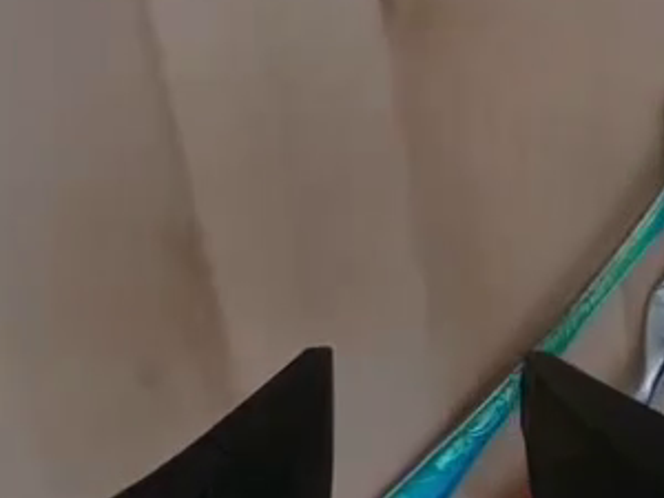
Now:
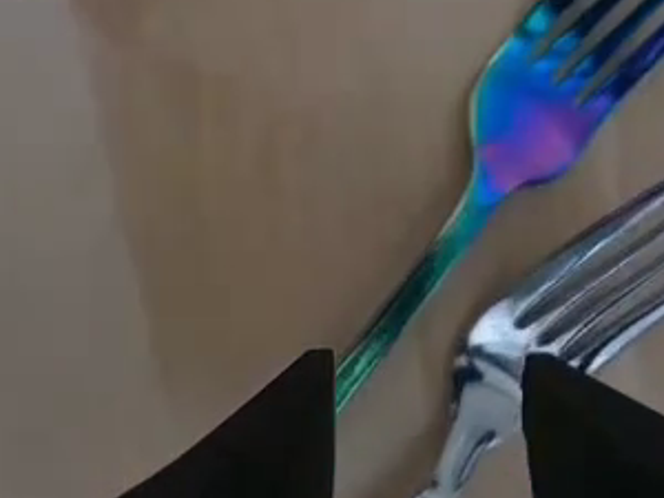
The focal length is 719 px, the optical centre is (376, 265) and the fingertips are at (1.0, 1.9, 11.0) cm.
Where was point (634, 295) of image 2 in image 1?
out of view
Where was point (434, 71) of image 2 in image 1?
[646, 76]
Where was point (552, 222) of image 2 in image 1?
out of view
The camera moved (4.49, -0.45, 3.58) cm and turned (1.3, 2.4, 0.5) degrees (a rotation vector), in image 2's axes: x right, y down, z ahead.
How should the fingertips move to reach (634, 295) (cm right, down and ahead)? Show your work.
In image 1: out of view, so can't triangulate
Depth by eye ~ 15.2 cm
Right of the camera = (x - centre x) * depth / focal length = (634 - 376) * 15.2 / 719 = 5.5 cm
Down from the camera = (y - centre y) * depth / focal length = (295 - 265) * 15.2 / 719 = 0.6 cm
Offset = (right, down, depth) - fingertips = (5.5, 0.6, 15.2) - (1.0, 1.9, 11.0) = (4.5, -1.3, 4.2) cm
Would the fingertips close on that exact spot? no
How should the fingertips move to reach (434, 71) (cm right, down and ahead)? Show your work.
In image 1: (646, 76)
Lens distortion: small
Without the rotation = (646, 76) rotated by (-1.3, -2.4, -0.5) degrees = (609, 94)
Shift in x = 609 - 434 = 175 px
Pixels from centre = 609 - 376 = 233 px
Depth = (focal length * move right - pixels from centre * move ahead) / shift = (719 * 4.49 - 233 * 3.58) / 175 = (3228.31 - 834.14) / 175 = 2394.17 / 175 = 13.7 cm
Right of the camera = (x - centre x) * depth / focal length = (434 - 376) * 13.7 / 719 = 1.1 cm
Down from the camera = (y - centre y) * depth / focal length = (71 - 265) * 13.7 / 719 = -3.7 cm
Offset = (right, down, depth) - fingertips = (1.1, -3.7, 13.7) - (1.0, 1.9, 11.0) = (0.1, -5.6, 2.7) cm
Would the fingertips close on that exact spot? no
